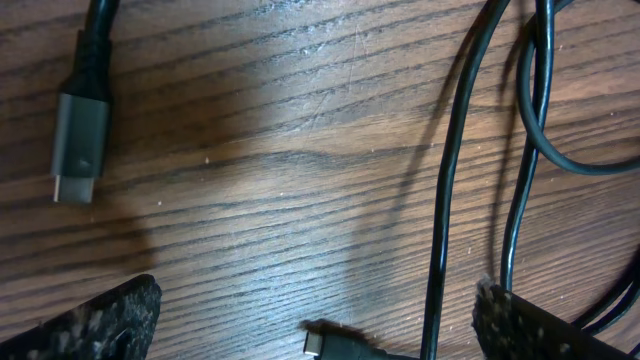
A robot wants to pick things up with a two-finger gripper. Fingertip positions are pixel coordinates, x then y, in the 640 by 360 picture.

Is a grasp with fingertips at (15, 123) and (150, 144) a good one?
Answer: Yes

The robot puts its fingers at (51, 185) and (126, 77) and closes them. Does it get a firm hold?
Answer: No

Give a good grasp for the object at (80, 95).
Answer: [[7, 99], [159, 130]]

